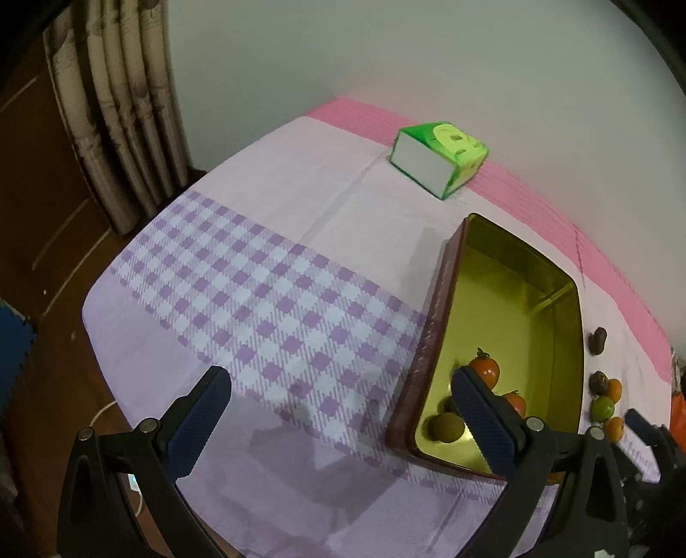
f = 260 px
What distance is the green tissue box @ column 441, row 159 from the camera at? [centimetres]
Looks like 27.9 cm.
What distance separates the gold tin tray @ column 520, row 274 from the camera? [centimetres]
26.9 cm, roughly.
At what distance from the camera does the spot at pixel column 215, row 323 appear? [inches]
7.8 in or so.
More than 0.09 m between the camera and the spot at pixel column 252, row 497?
Yes
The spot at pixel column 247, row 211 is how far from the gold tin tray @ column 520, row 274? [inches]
roughly 12.7 in
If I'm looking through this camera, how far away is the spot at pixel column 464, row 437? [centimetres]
17.9 cm.
